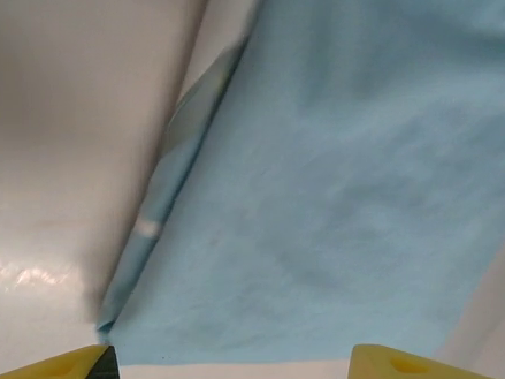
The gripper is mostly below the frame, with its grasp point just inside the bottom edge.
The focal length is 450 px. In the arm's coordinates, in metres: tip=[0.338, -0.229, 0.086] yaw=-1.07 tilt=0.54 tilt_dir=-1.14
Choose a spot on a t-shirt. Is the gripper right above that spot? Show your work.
T-shirt: at (374, 154)
Going straight down, the gripper lands at: (129, 235)
Gap right in the image ≈ 0.093 m
Gap up in the image ≈ 0.010 m
Image right, in the arm's axes = (cos(yaw), sin(yaw)) = (cos(-1.07), sin(-1.07)) = (0.480, -0.877)
Image up, in the arm's axes = (-sin(yaw), cos(yaw)) = (0.877, 0.480)
Move = gap right * image right + gap up * image up = 0.093 * (0.480, -0.877) + 0.010 * (0.877, 0.480) = (0.053, -0.077) m
Goal = tip + move = (0.338, -0.229) + (0.053, -0.077) = (0.391, -0.306) m
Distance to move = sqrt(0.053^2 + (-0.077)^2) = 0.093 m
Lined up (within 0.02 m)? 0.093 >= 0.02, so no
